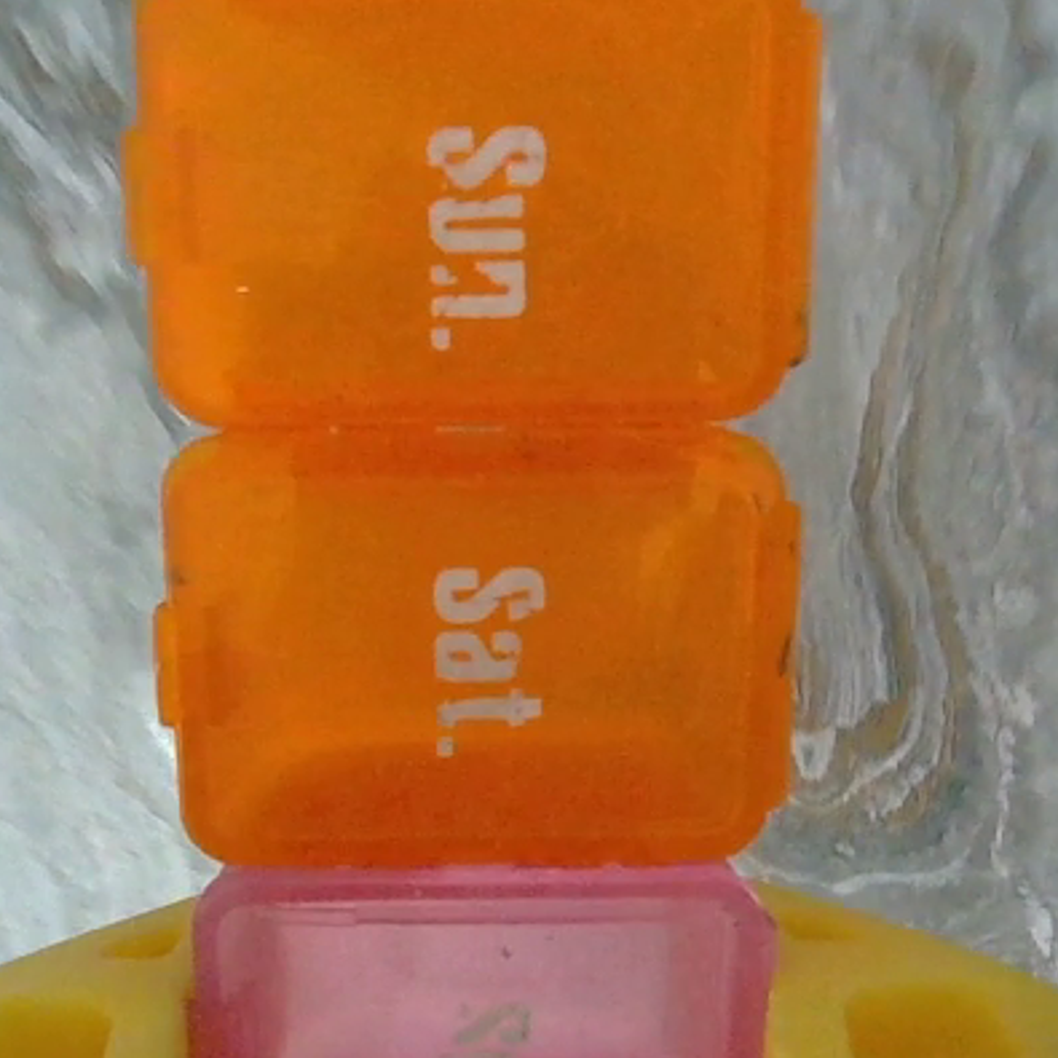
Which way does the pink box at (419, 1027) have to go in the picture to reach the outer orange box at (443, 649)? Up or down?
up
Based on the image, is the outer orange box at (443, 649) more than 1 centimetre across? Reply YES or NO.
YES.
